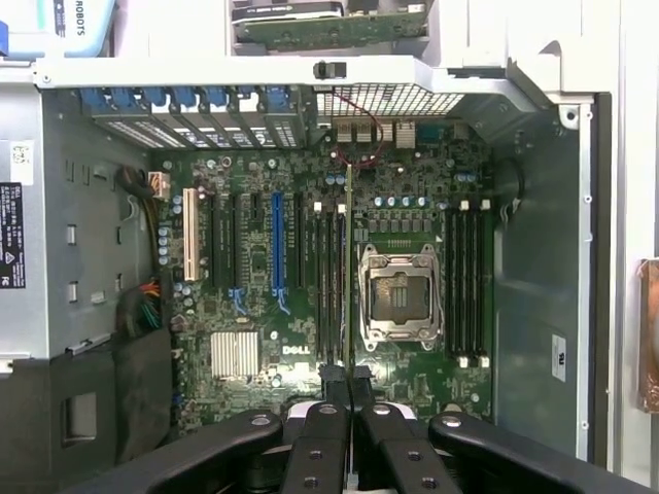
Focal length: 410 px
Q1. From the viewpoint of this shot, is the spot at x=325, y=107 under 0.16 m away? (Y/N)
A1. N

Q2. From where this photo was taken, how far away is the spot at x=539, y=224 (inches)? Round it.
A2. 12 in

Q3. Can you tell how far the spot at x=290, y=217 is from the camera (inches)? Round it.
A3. 15 in

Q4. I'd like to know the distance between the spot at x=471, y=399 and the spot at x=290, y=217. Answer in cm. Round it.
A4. 25 cm

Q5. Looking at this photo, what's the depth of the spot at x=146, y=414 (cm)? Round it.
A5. 32 cm

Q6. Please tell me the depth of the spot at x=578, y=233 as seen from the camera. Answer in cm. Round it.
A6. 24 cm

